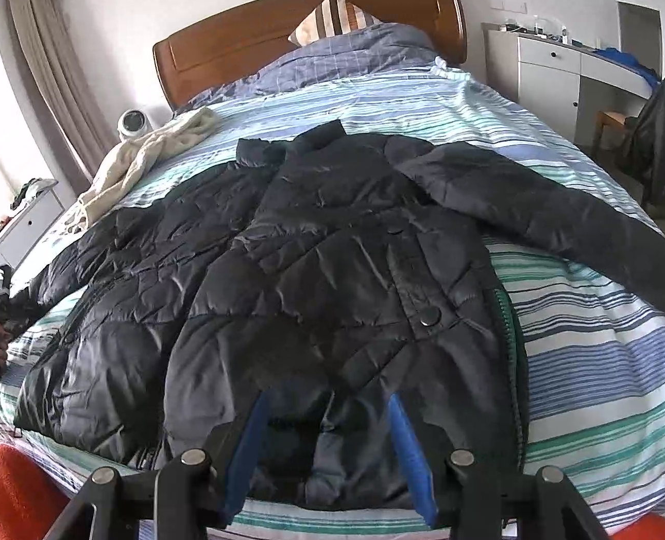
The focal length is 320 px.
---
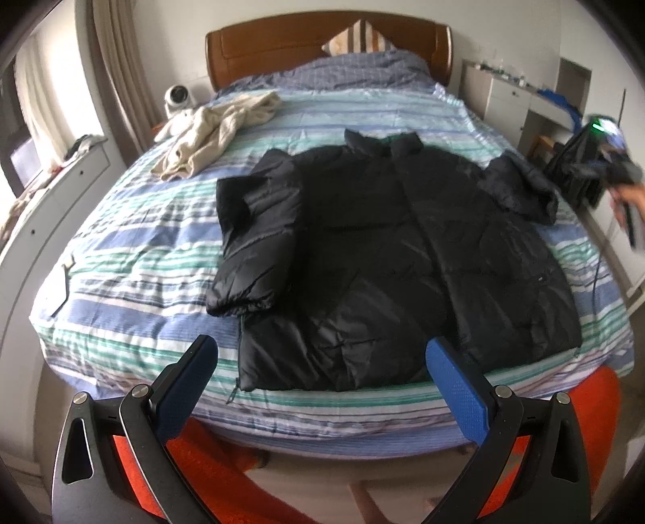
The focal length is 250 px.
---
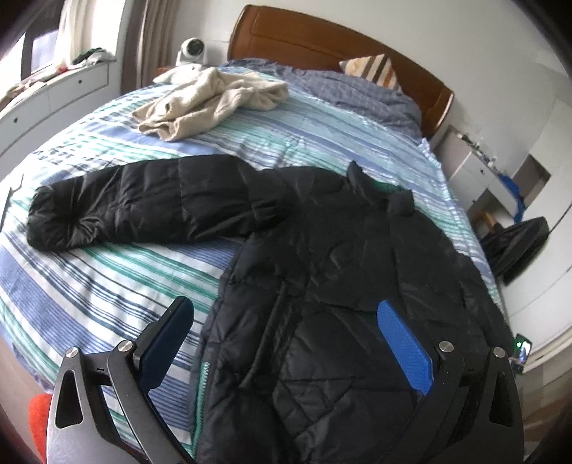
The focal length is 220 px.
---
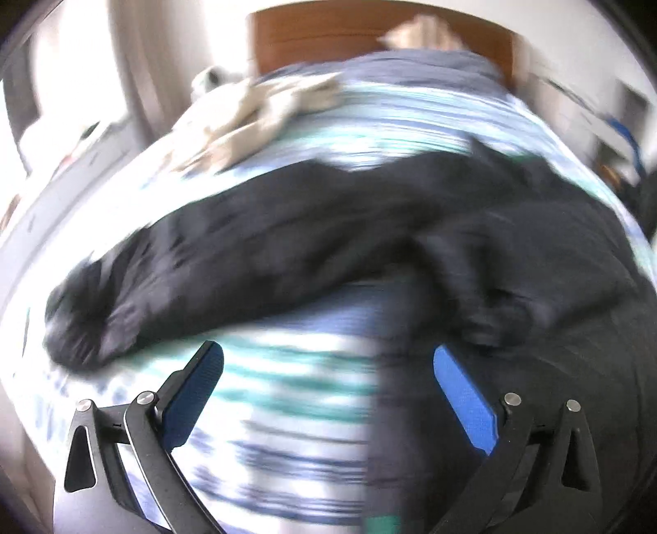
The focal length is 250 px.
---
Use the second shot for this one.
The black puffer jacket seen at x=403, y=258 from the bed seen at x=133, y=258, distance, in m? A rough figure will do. 0.50 meters.
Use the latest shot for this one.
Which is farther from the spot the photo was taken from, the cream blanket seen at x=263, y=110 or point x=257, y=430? The cream blanket seen at x=263, y=110.
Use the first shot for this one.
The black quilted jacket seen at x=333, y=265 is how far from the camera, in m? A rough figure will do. 0.27 meters.
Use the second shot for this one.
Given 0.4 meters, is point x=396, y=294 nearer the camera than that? Yes.
